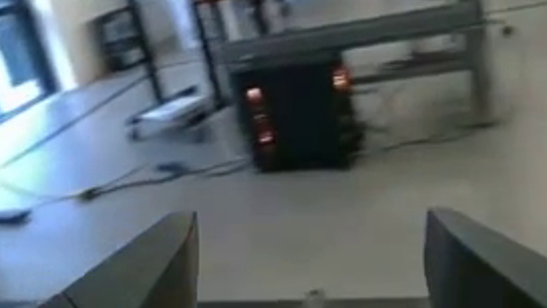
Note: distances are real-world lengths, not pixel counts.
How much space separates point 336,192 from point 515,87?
3.586ft

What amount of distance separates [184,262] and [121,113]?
461.2 cm

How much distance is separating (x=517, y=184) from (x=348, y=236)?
1.922 ft

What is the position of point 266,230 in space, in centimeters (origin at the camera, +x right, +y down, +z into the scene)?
(-2.7, 27.4, 239.9)

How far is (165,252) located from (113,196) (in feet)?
10.295

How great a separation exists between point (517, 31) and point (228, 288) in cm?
260.3

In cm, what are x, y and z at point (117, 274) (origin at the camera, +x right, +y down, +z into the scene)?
(-1.9, 1.5, 8.1)

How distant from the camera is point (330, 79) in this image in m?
2.812

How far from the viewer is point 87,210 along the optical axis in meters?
3.041

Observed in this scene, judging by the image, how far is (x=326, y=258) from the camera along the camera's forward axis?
2.101m

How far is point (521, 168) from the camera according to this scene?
2285mm

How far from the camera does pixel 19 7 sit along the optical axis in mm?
5122

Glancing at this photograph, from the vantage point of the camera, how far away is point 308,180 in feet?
8.889

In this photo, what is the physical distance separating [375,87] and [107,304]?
3550mm

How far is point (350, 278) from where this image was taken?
1.953 metres

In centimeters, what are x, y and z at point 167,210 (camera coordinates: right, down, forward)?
(-45.1, 23.8, 280.1)

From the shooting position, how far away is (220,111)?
4.003m

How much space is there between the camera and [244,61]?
115.13 inches
